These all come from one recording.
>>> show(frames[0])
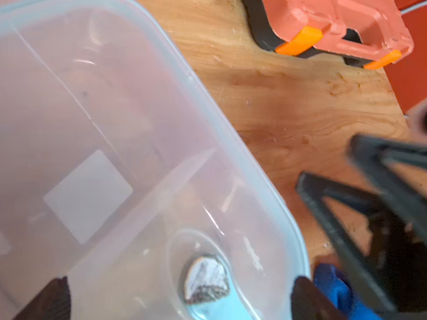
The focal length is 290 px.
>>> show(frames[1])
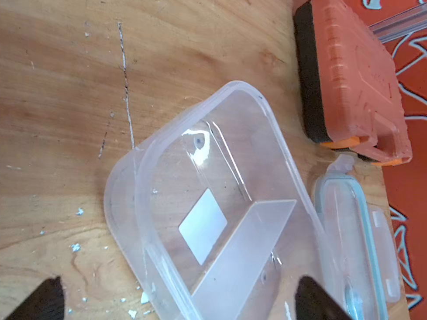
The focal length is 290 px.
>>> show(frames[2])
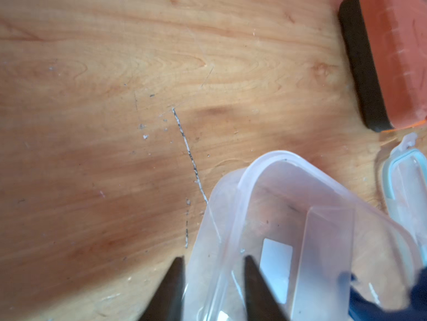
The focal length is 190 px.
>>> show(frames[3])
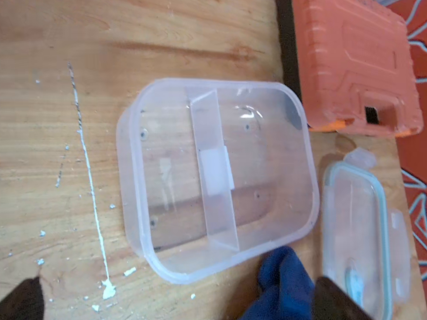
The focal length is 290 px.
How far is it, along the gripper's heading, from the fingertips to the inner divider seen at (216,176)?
~0.189 metres

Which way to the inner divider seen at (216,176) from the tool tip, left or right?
Right

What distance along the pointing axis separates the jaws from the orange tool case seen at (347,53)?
~0.317 metres

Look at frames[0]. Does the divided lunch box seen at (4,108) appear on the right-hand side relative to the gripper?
No

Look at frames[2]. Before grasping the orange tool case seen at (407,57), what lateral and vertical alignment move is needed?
0.237 metres right, 0.091 metres up

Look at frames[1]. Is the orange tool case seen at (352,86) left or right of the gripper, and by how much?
0.224 metres right

